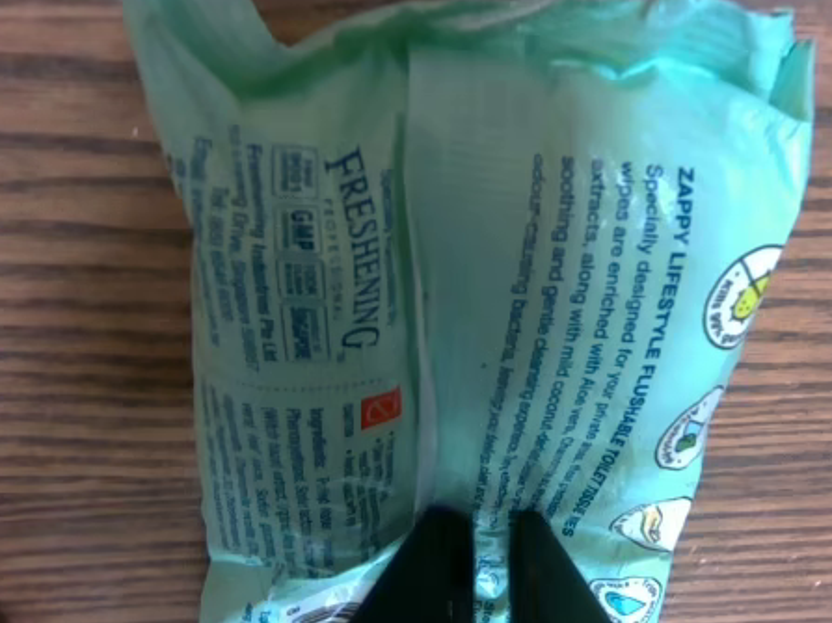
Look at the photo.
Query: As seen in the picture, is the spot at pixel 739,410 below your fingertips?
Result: no
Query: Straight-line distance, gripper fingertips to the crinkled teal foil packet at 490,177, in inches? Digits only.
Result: 2.2
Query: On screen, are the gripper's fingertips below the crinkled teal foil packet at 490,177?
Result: yes
